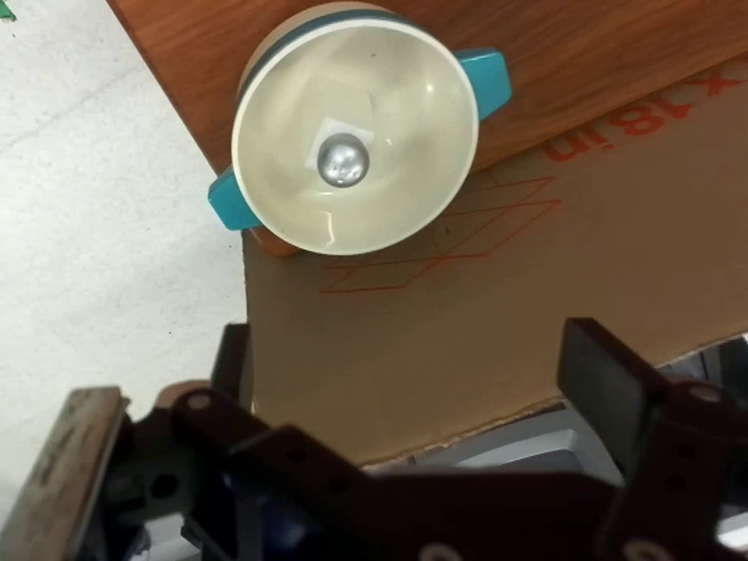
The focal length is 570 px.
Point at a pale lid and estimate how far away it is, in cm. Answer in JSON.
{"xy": [403, 195], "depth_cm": 30.9}
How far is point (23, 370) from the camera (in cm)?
142.6
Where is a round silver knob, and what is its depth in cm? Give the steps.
Location: (342, 160)
Opposite edges: (342, 133), (342, 187)
Apparent size = 187 - 133 = 54 px
True size ~ 2.6 cm
Depth = focal length * true size / apparent size = 570 * 2.6 / 54 = 27.4 cm
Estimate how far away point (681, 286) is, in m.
0.248
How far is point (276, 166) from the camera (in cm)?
31.0
